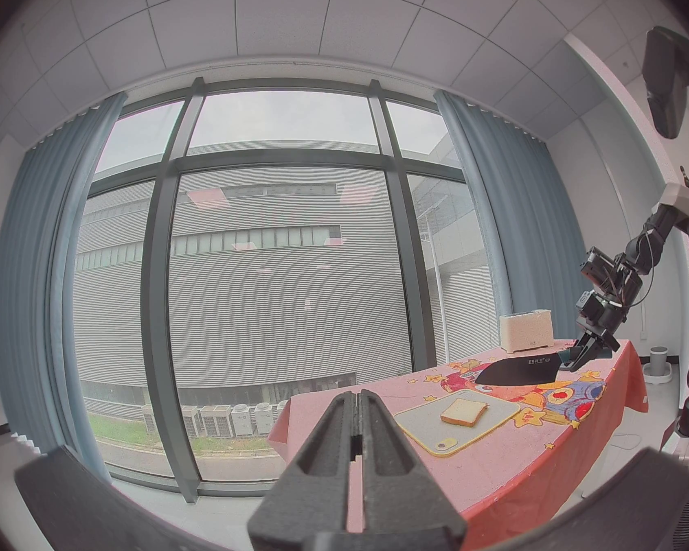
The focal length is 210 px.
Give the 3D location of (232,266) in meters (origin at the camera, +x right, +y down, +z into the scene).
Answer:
(-0.631, -0.056, 1.110)

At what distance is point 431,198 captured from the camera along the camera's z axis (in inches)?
58.38

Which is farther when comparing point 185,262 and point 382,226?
point 382,226

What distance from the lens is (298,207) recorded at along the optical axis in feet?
4.112

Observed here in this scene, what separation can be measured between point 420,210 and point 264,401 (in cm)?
158.4

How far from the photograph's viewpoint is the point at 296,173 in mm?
1298

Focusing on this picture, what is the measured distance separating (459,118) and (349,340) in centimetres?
200.0

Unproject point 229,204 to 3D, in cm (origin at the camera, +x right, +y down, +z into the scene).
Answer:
(-69.5, -43.7, 116.5)

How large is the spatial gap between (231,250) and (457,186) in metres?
1.755

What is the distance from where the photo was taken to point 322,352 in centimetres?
113.8

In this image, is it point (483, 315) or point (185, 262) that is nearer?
point (185, 262)

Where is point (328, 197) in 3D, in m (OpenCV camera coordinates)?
(-0.103, -0.499, 1.311)

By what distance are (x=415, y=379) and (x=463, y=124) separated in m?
1.959

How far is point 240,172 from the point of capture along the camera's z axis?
3.991 ft

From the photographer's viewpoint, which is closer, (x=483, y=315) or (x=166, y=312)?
(x=166, y=312)

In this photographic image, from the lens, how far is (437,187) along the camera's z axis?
60.09 inches

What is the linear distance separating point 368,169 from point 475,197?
792 mm

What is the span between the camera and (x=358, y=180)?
1384mm

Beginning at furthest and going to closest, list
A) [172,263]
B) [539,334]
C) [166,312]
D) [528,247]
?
[528,247], [172,263], [166,312], [539,334]

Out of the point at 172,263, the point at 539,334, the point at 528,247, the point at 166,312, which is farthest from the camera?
the point at 528,247

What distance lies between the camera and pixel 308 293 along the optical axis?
117.8 cm

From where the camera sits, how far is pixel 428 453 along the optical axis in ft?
0.925

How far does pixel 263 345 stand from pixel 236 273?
0.426m
